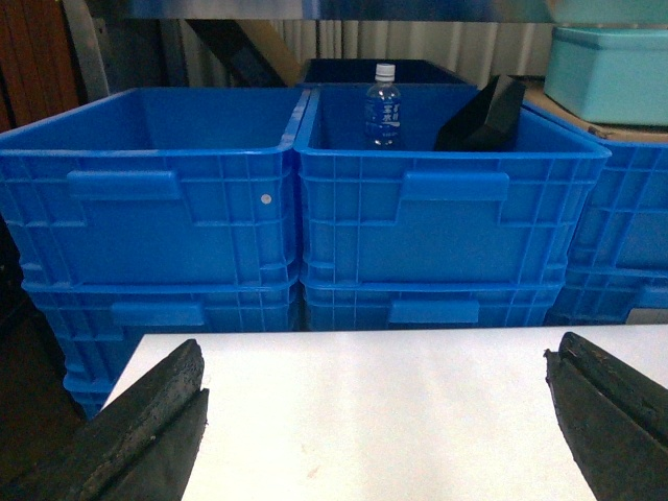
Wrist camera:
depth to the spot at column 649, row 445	0.07 meters
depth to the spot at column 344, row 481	0.34 meters
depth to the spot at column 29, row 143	0.46 meters
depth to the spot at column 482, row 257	0.47 meters
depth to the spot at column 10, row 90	0.76 meters
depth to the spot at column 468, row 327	0.52 meters
